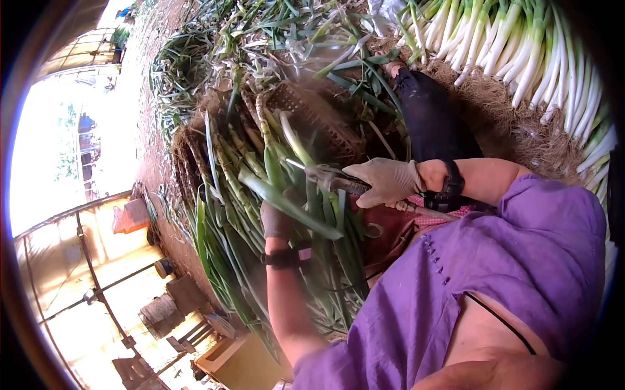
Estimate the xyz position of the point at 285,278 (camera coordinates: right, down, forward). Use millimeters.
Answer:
(-58, 151, 342)

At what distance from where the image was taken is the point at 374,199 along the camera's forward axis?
307mm

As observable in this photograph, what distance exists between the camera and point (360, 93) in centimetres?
76.5

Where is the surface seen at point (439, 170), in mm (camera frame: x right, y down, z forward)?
(184, -40, 260)

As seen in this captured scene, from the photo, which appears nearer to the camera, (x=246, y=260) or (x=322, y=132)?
(x=246, y=260)

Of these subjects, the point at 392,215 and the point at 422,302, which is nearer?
the point at 422,302

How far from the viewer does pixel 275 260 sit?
1.165 feet

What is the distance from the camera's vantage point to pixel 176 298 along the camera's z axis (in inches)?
75.41

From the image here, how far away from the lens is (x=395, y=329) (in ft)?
0.654

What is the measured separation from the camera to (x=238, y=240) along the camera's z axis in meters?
0.597

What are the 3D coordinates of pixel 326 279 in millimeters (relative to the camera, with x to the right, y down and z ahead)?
(21, 183, 414)

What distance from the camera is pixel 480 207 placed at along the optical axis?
1.069 ft

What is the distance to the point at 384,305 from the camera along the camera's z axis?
0.251 m

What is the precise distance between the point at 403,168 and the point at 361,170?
74 millimetres

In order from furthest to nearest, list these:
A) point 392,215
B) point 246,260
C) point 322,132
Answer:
1. point 322,132
2. point 246,260
3. point 392,215

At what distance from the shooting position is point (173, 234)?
214.5 centimetres

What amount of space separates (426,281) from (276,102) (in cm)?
74.3

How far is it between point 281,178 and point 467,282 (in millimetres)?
425

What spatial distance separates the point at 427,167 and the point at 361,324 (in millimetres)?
250

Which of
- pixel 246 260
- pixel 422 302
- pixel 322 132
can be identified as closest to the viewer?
pixel 422 302

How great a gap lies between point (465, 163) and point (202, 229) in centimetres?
73.0

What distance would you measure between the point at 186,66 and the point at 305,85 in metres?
1.394
